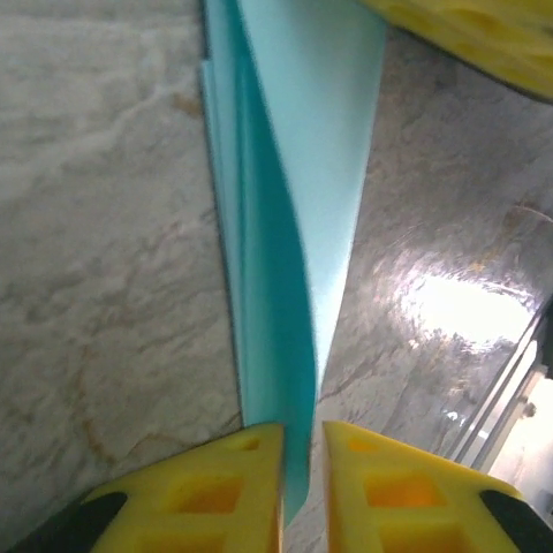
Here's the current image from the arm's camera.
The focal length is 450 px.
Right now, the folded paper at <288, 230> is 4.6cm from the gripper tips.
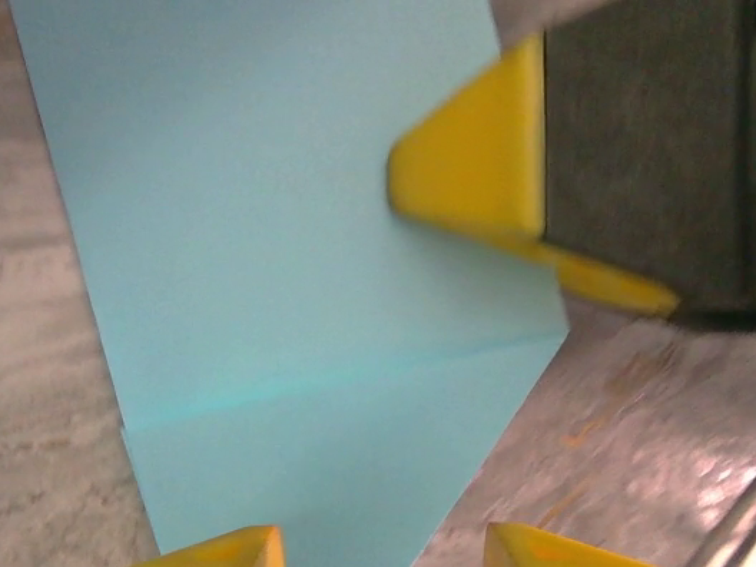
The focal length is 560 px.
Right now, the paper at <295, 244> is 7.3cm from the gripper tips.
